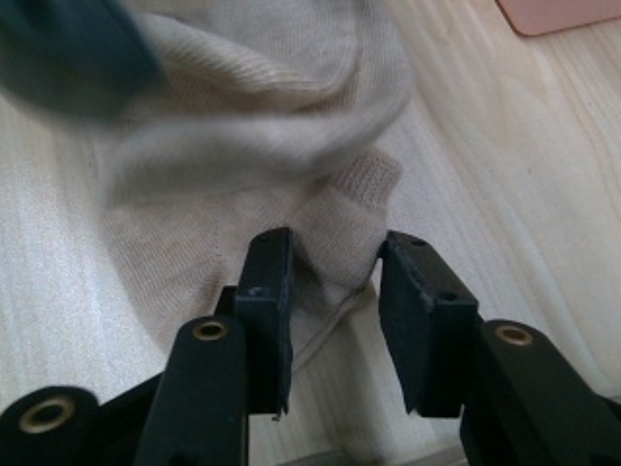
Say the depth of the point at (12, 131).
12.5 cm
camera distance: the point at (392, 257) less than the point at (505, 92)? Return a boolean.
True
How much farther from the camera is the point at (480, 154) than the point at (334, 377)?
2.5 cm
